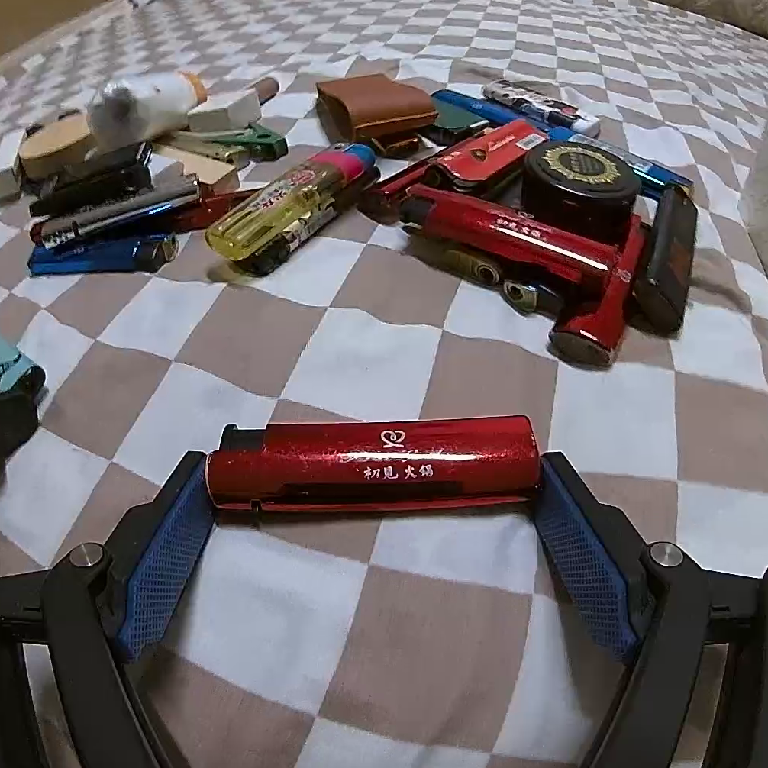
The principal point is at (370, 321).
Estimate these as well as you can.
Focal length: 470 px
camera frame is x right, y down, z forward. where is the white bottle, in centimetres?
(-12.7, -11.7, 20.1)
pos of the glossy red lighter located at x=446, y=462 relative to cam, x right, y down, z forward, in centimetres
(1.6, 2.9, 10.4)
